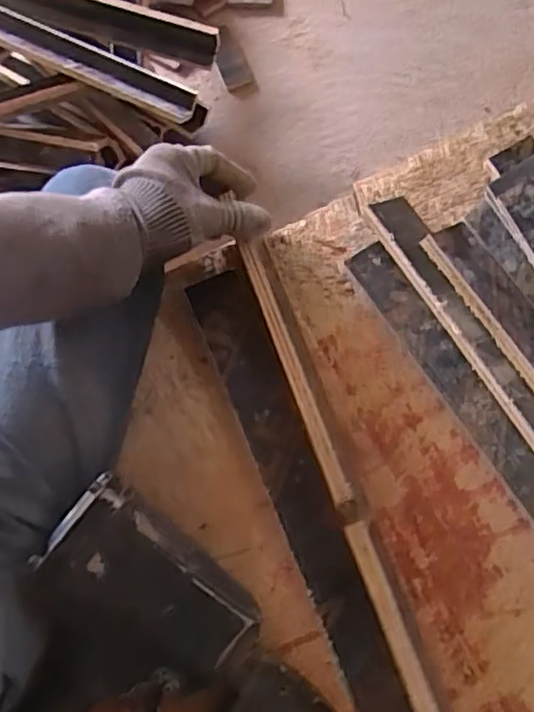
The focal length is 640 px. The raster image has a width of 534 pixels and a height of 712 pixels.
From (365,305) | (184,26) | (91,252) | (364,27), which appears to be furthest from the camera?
(364,27)

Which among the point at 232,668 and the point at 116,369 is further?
the point at 116,369

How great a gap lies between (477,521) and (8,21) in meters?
1.20

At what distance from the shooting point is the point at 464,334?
0.51m

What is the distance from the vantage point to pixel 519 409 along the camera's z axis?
495 mm

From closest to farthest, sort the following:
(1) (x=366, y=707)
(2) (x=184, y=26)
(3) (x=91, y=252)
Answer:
(3) (x=91, y=252), (1) (x=366, y=707), (2) (x=184, y=26)

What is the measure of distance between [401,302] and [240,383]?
0.506 feet

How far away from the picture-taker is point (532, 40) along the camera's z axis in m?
1.31

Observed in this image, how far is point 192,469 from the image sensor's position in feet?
1.76

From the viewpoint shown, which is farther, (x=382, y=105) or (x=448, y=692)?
(x=382, y=105)

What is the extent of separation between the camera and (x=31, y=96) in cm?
117.8

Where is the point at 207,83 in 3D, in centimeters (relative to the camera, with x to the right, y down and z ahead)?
(-12.4, -58.2, 134.8)

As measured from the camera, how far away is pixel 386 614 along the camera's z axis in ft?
1.49

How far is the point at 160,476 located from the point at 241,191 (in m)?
0.25

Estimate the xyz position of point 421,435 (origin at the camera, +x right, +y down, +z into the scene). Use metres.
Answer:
(0.130, 0.066, 0.530)

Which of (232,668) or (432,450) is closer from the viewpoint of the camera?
(232,668)

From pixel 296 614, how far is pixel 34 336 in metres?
0.29

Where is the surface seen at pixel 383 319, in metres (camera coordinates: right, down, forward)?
(0.103, -0.032, 0.551)

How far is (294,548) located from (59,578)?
176 mm

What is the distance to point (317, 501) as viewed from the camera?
512 mm

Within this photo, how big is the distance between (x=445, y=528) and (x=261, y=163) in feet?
3.27

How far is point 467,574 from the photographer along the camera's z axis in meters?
0.50

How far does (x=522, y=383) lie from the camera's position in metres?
0.50
